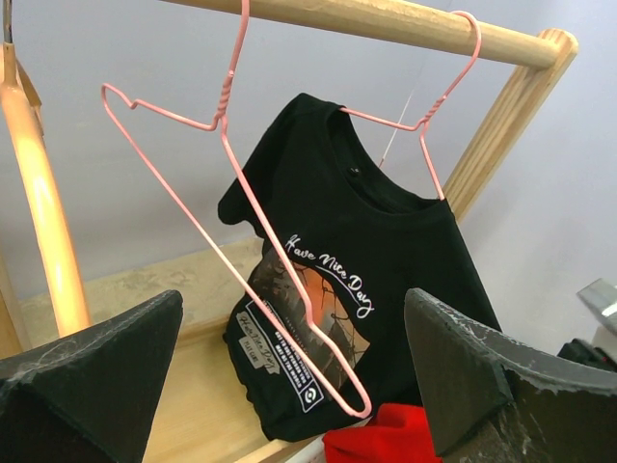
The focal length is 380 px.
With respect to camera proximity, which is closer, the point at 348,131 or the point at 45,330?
the point at 348,131

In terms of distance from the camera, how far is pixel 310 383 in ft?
1.73

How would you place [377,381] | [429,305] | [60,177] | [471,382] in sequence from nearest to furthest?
1. [471,382]
2. [429,305]
3. [377,381]
4. [60,177]

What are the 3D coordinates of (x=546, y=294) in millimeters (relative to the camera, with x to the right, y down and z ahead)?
(482, 124, 769)

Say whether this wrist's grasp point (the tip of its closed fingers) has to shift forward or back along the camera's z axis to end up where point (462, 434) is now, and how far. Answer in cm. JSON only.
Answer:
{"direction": "back", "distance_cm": 5.5}

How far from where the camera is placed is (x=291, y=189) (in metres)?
0.54

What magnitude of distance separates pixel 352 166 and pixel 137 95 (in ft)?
1.08

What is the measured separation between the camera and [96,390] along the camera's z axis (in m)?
0.09

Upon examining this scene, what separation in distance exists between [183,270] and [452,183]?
0.54 m

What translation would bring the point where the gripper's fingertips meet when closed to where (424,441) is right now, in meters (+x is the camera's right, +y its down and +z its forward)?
(0.112, 0.167, 0.197)

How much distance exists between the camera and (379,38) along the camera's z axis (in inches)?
10.72

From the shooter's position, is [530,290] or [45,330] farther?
[530,290]

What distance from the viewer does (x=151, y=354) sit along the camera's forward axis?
0.392ft

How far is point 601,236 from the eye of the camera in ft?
2.21

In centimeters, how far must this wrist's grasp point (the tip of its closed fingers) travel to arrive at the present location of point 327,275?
34.3

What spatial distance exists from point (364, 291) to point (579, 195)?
0.52m

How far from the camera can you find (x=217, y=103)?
0.62 m

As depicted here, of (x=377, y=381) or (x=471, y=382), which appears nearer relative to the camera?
(x=471, y=382)

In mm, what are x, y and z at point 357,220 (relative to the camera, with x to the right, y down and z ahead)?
(52, -17, 445)

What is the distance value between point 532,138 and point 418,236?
51.9cm

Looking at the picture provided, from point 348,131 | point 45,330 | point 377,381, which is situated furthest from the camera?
point 45,330

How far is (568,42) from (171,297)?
0.47 metres

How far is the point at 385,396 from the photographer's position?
42.3 centimetres

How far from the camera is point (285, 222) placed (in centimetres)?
55.8

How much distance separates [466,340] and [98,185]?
2.070ft

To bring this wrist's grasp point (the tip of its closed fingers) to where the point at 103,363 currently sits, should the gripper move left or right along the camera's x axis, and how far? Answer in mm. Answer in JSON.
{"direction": "left", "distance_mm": 43}

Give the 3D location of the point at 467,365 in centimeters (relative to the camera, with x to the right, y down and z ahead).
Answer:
(3.7, 3.2, 9.0)
